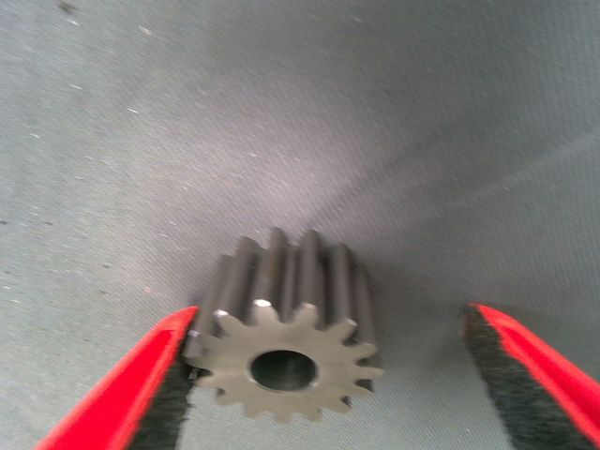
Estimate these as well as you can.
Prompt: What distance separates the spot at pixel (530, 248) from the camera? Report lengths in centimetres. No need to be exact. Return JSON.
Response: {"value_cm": 9}

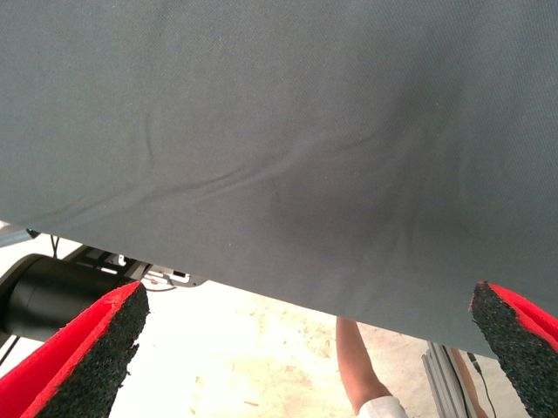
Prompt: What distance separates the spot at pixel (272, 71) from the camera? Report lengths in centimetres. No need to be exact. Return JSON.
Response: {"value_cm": 16}

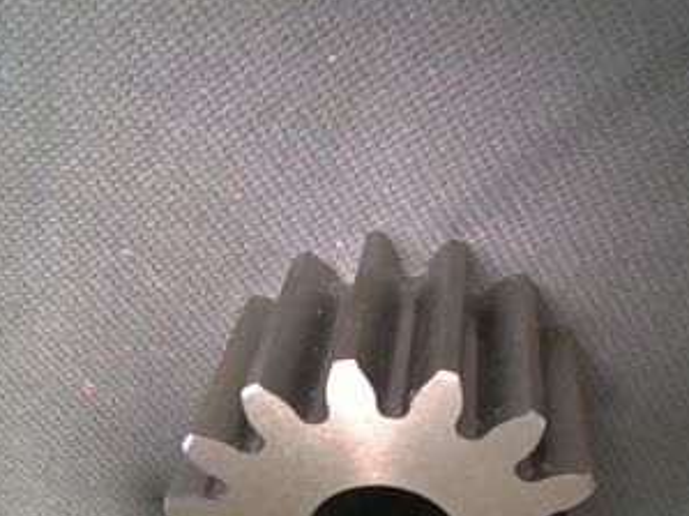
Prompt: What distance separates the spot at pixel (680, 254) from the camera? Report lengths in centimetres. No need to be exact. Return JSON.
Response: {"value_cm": 9}

